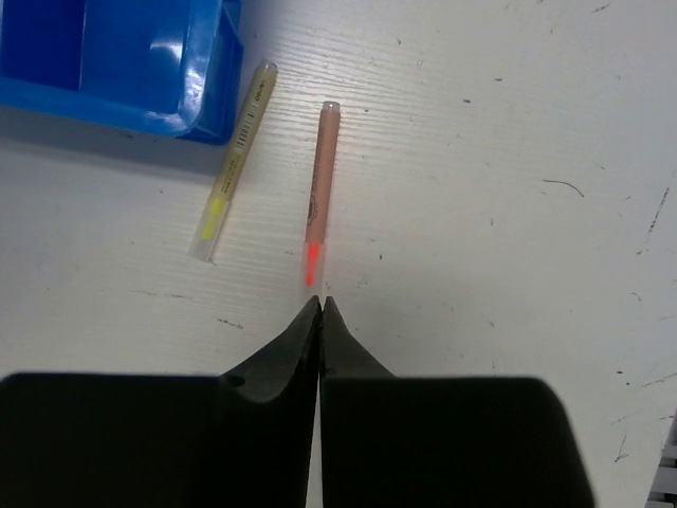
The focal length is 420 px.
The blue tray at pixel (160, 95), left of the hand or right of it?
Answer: Left.
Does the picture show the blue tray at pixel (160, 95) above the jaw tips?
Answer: Yes.
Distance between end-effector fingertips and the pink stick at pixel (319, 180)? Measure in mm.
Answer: 111 mm.
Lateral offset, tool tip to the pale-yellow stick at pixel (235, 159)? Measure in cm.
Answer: Left 5.3 cm.
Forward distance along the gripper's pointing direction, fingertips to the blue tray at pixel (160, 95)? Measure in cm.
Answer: 13.4 cm.
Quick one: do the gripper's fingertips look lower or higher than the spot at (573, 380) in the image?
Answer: Higher.
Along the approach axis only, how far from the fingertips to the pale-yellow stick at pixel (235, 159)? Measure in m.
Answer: 0.109 m.
